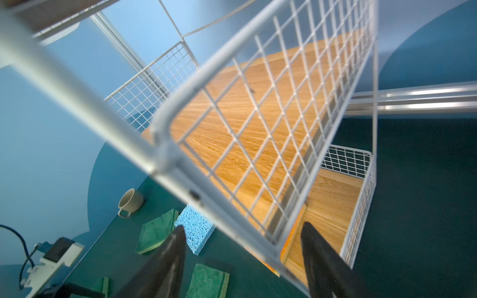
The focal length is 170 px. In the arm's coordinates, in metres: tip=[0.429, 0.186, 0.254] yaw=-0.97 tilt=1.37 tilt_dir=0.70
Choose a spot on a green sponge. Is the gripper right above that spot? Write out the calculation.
Green sponge: at (209, 282)
Where the gripper would land: below the image
Error right in the image ≈ -0.175 m
Error up in the image ≈ 0.040 m
Image right, in the arm's axes = (cos(yaw), sin(yaw)) = (cos(-0.97), sin(-0.97)) = (0.565, -0.825)
Image up, in the arm's axes = (-sin(yaw), cos(yaw)) = (0.825, 0.565)
Move = error right × image right + error up × image up = -0.175 × (0.565, -0.825) + 0.040 × (0.825, 0.565) = (-0.066, 0.167) m
New position = tip + move = (0.429, 0.186) + (-0.066, 0.167) = (0.363, 0.353) m
Distance to move = √((-0.066)² + 0.167²) = 0.180 m
Lined up (within 0.02 m)? 0.180 ≥ 0.02, so no
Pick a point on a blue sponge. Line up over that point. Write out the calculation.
Blue sponge: at (199, 228)
Where the gripper would land: below the image
Error right in the image ≈ -0.221 m
Error up in the image ≈ 0.142 m
Image right, in the arm's axes = (cos(yaw), sin(yaw)) = (cos(-0.97), sin(-0.97)) = (0.565, -0.825)
Image up, in the arm's axes = (-sin(yaw), cos(yaw)) = (0.825, 0.565)
Move = error right × image right + error up × image up = -0.221 × (0.565, -0.825) + 0.142 × (0.825, 0.565) = (-0.008, 0.263) m
New position = tip + move = (0.429, 0.186) + (-0.008, 0.263) = (0.421, 0.449) m
Distance to move = √((-0.008)² + 0.263²) = 0.263 m
Lined up already (within 0.02 m)? 0.263 ≥ 0.02, so no
